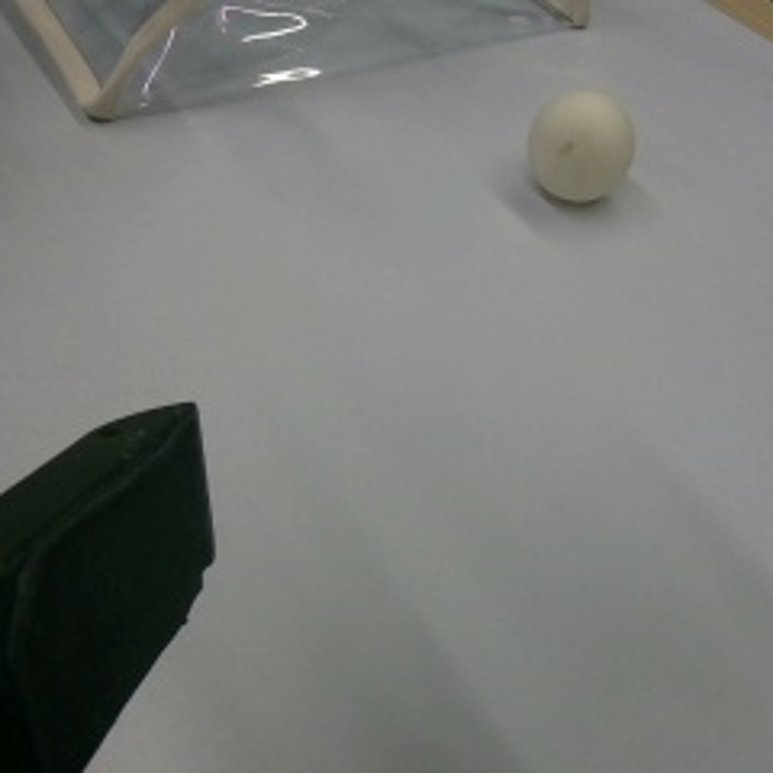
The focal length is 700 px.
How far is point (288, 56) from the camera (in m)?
0.314
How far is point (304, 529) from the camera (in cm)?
17.4
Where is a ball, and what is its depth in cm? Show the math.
Location: (581, 146)
Edges: (581, 91), (581, 204)
Span in pixels = 204 - 91 = 113 px
Actual span ≈ 3.9 cm
Depth = focal length · actual span / span in pixels = 700 · 3.9 / 113 = 24.2 cm
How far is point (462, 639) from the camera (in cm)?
16.2
